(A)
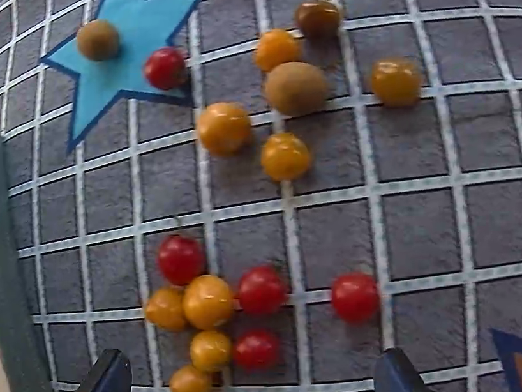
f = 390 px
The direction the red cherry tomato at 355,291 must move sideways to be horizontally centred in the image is left.
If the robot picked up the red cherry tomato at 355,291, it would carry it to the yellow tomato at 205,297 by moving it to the left in the frame.
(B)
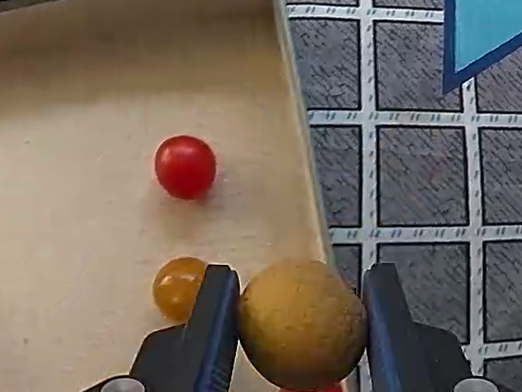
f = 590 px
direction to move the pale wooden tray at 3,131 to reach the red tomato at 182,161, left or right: right
